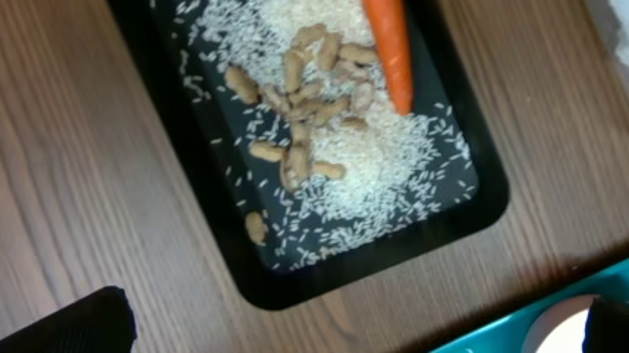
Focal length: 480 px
- Need to know if pixel [436, 9] is further from the camera than pixel [15, 65].
- No.
